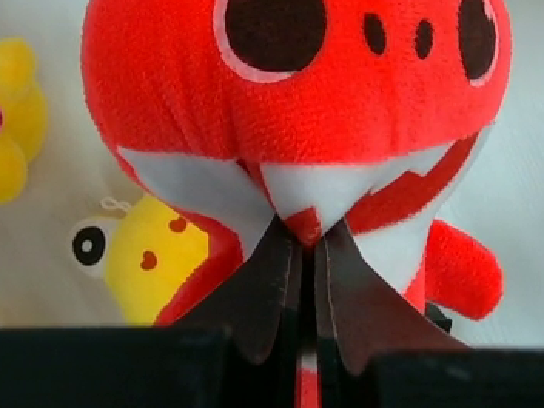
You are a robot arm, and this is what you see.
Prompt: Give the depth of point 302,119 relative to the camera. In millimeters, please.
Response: Roughly 114 millimeters.

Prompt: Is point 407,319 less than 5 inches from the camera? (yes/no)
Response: Yes.

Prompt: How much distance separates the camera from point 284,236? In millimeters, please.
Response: Roughly 123 millimeters.

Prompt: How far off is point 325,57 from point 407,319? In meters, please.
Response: Roughly 0.055 meters.

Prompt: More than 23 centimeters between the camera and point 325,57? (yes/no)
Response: No.

